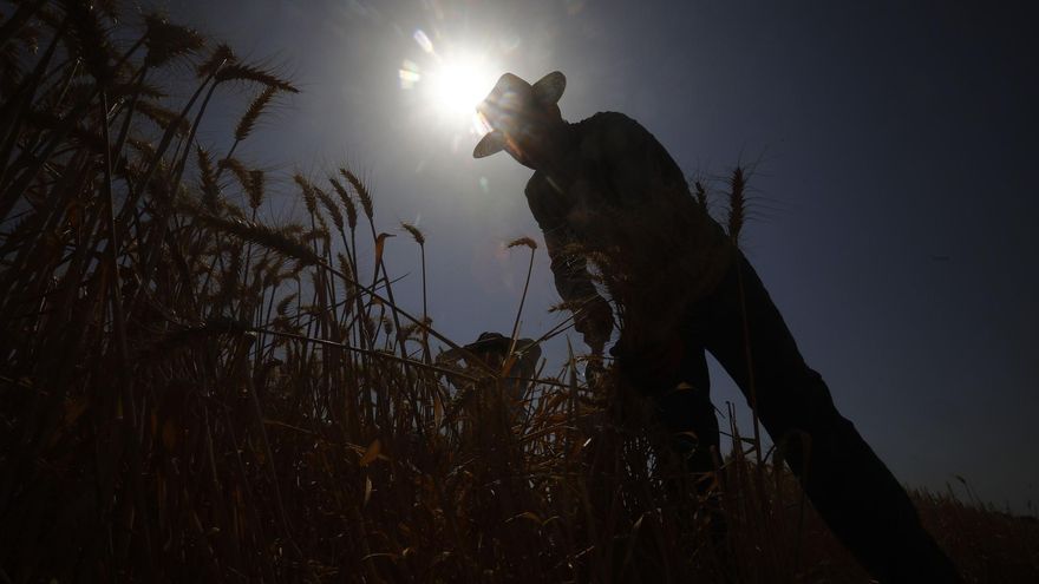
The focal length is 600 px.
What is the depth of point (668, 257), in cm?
152.5
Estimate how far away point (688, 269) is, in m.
1.528
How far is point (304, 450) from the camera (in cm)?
166.8
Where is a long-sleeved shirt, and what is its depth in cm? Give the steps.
Location: (626, 225)
Opposite edges: (569, 126), (683, 313)
Apparent size = √((683 − 569)² + (313 − 126)²) = 219 px
Real size ≈ 60.0 cm
Distance from the camera = focal length × real size ÷ apparent size = 600 × 60.0 ÷ 219 = 164.4 cm
